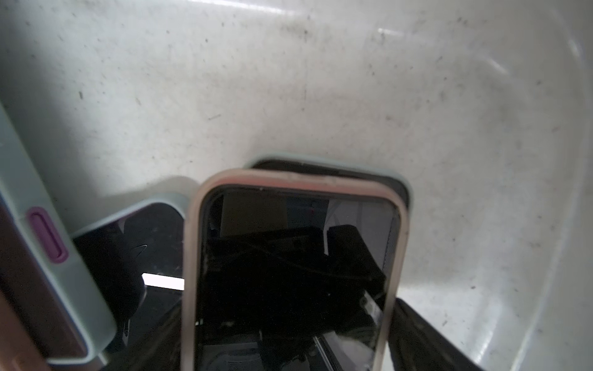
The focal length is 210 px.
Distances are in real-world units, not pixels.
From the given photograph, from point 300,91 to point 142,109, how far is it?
0.067 metres

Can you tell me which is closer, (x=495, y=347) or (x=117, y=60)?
(x=117, y=60)

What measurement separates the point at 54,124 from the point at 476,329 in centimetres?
22.0

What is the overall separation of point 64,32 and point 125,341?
5.02 inches

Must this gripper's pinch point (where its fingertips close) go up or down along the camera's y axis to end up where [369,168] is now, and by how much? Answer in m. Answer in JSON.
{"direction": "up", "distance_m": 0.058}

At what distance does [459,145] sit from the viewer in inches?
3.55

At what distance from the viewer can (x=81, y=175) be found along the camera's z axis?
92mm

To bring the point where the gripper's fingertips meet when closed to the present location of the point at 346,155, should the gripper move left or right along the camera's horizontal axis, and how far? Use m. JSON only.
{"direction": "right", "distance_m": 0.024}

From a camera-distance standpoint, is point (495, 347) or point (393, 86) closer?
point (393, 86)

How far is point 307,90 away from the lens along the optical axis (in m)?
0.086

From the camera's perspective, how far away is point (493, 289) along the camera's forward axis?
10.3 centimetres

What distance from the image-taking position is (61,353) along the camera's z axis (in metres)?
0.089

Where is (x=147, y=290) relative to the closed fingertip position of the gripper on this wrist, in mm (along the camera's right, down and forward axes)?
(-66, -7, 0)

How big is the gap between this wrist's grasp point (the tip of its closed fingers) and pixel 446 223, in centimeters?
8.1

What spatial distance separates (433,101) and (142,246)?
0.138 metres

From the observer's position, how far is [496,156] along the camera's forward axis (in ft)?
0.296

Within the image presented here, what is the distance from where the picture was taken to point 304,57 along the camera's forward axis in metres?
0.083

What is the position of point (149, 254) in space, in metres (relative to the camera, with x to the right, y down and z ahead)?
(-0.062, 0.028, 0.092)

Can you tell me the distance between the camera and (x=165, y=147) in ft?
0.298

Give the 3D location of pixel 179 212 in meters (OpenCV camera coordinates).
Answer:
(-0.047, 0.010, 0.089)

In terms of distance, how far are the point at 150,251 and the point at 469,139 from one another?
146mm

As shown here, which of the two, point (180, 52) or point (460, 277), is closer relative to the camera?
point (180, 52)

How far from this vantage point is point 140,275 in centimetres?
9.4

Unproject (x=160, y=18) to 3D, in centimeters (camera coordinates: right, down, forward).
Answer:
(-5.0, -6.0, 8.0)

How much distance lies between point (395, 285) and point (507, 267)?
2.55 inches
